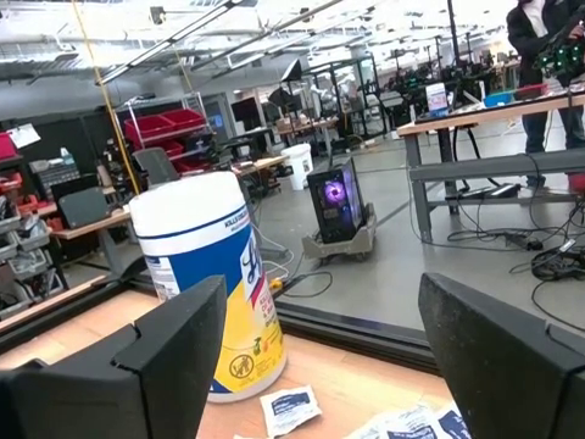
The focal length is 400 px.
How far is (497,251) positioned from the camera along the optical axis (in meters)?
2.382

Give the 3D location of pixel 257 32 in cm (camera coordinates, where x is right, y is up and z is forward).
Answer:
(-42.2, 224.9, 473.1)

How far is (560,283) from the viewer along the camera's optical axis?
1.942 m

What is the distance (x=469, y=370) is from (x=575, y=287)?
7.340 feet

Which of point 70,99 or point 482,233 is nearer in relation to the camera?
point 482,233

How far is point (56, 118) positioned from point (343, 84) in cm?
320.4

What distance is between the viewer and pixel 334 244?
2.704 m

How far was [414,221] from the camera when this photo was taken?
123.77 inches

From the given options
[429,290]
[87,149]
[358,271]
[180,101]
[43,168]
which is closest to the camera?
[429,290]

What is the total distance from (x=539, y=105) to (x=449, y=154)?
0.929 metres

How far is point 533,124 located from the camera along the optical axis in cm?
223.3

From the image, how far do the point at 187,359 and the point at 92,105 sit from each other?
456.0 cm

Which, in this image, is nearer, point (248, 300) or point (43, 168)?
point (248, 300)

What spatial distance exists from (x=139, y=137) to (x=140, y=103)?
33.13 inches

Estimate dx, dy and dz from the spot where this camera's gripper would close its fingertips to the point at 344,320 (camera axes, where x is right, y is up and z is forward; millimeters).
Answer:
(52, -97, 347)

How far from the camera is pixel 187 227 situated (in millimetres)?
331

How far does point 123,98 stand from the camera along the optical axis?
166.18 inches

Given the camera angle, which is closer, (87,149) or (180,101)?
(87,149)

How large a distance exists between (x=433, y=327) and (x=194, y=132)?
13.357 feet

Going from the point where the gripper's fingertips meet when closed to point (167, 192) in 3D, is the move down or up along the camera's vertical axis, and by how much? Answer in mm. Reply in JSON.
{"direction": "up", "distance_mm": 43}

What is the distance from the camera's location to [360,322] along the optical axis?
17.50 inches

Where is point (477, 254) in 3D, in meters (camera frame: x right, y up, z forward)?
(1.113, -0.210, 2.406)

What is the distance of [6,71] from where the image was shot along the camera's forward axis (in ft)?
11.278

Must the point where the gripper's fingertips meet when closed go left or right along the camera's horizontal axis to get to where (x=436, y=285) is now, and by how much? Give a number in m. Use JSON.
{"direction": "right", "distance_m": 0.027}

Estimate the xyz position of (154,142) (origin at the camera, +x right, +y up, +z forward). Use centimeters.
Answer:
(-129.9, 72.4, 366.2)

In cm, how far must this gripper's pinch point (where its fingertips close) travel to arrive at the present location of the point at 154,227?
26.0

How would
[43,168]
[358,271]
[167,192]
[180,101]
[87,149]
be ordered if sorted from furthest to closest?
1. [180,101]
2. [87,149]
3. [43,168]
4. [358,271]
5. [167,192]
